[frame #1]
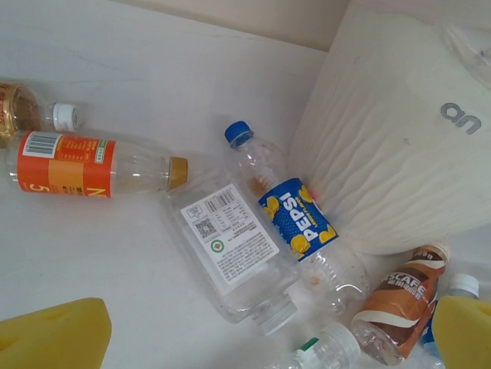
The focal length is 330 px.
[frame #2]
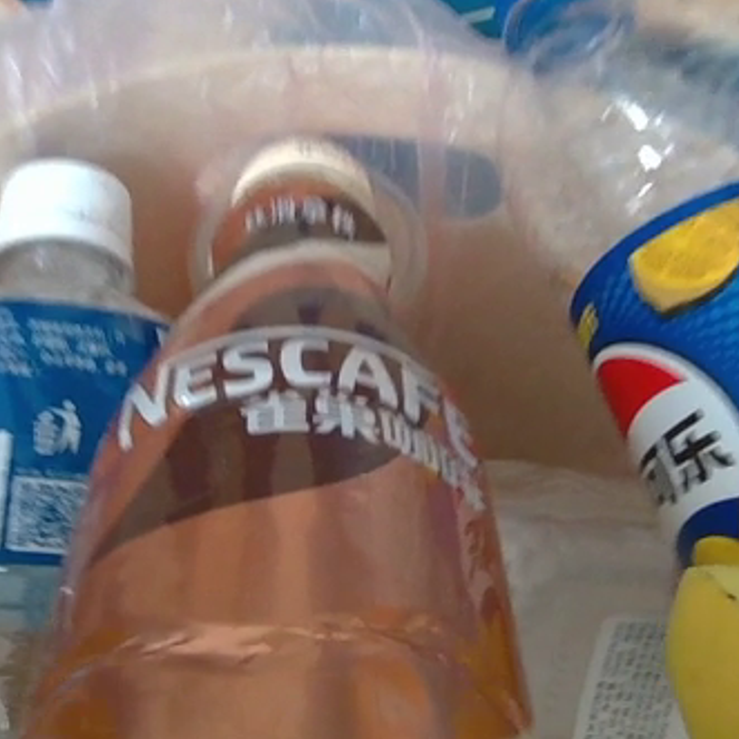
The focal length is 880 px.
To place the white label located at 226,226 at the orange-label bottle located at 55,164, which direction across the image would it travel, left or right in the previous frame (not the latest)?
left
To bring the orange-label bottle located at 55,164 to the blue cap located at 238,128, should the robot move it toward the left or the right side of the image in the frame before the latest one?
right
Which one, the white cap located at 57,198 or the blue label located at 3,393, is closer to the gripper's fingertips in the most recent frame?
blue label
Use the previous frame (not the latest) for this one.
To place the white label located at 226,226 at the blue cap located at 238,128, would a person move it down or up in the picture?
up
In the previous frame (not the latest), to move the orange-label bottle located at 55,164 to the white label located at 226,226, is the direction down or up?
down
